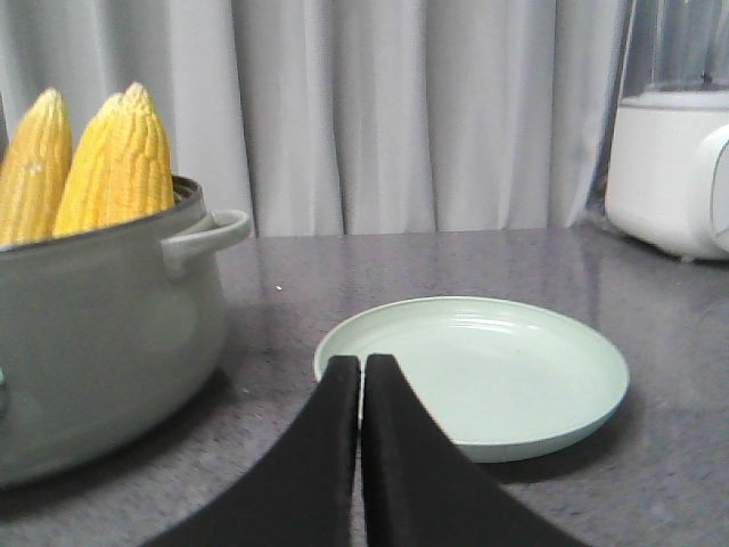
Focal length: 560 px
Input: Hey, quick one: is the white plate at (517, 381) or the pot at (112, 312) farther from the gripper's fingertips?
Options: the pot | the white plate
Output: the white plate
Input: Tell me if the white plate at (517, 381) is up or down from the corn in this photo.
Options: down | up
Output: down
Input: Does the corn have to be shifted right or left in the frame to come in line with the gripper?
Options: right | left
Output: right
